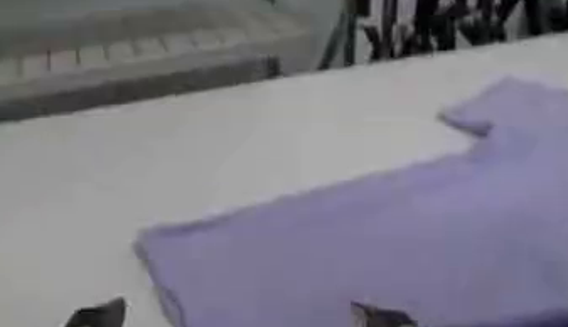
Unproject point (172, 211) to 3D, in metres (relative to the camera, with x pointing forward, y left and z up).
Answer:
(0.470, 0.097, -0.041)

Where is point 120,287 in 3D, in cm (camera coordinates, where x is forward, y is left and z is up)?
(38.4, 11.7, -8.9)

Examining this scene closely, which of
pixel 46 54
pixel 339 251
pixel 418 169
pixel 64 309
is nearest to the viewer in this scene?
pixel 64 309

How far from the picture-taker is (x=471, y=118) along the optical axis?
2.020ft

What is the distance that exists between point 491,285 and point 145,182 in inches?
11.89

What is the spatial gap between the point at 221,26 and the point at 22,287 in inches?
36.16

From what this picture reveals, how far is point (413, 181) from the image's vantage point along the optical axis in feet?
1.65

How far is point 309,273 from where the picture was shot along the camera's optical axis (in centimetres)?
39.3

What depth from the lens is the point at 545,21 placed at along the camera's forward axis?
161.0 centimetres

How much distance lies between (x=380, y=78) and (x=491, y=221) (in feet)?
1.08

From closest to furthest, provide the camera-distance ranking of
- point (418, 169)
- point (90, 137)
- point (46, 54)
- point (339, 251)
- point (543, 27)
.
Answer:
point (339, 251) → point (418, 169) → point (90, 137) → point (46, 54) → point (543, 27)

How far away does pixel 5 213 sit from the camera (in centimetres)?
47.0

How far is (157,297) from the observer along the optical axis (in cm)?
37.5

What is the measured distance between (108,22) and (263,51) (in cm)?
43.0

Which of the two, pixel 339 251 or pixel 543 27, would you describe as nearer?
pixel 339 251

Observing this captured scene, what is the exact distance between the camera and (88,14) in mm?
1313

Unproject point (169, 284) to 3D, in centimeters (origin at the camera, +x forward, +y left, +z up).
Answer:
(38.7, 8.2, -8.6)

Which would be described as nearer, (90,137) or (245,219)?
(245,219)

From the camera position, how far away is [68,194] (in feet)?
1.63

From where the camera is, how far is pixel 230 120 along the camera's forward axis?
634 mm

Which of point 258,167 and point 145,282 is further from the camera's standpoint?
point 258,167

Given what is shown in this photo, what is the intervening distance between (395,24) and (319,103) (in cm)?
71.5

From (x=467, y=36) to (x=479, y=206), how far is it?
105.1 centimetres
